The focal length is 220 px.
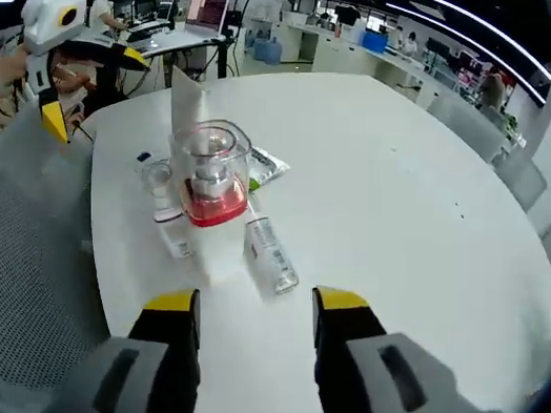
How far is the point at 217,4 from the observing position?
42.7 centimetres

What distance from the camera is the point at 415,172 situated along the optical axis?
0.41m

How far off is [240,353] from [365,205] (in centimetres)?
26.3

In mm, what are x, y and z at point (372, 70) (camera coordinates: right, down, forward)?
(1258, -1656, 2196)

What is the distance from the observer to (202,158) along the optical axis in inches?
4.29

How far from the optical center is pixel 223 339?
18.0 cm

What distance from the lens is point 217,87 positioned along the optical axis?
52.3cm

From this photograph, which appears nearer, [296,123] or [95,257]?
[95,257]

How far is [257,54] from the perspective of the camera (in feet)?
9.43

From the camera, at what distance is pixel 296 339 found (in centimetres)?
19.1

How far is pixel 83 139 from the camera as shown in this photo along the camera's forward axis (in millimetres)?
323

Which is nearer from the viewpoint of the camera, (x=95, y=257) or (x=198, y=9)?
(x=95, y=257)

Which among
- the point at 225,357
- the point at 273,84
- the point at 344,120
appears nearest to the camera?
the point at 225,357

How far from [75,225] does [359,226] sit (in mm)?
408

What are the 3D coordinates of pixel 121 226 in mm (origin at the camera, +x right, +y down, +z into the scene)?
(-195, 29, 233)

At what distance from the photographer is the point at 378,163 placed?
0.40 metres

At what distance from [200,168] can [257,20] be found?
4277 millimetres

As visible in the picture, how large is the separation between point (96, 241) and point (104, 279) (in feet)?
0.18

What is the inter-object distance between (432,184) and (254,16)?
13.709ft

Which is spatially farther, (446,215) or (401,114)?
(401,114)

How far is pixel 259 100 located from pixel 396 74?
119.12 inches

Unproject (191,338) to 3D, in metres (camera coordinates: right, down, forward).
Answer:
(-0.031, 0.053, 0.071)

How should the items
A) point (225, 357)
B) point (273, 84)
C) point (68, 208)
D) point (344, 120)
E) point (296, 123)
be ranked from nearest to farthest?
point (225, 357), point (68, 208), point (296, 123), point (344, 120), point (273, 84)
